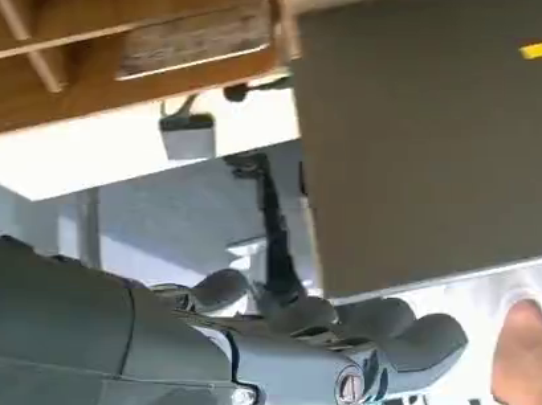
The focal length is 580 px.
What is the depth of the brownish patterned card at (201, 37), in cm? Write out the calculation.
Real span ≈ 5.7 cm
Edge pixels: (121, 57), (272, 20)
Apparent span = sqrt((272 - 121)^2 + (57 - 20)^2) = 155 px
Depth = focal length * real span / apparent span = 580 * 5.7 / 155 = 21.3 cm
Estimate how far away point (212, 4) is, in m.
0.23
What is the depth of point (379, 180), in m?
0.29
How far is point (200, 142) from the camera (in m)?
0.56
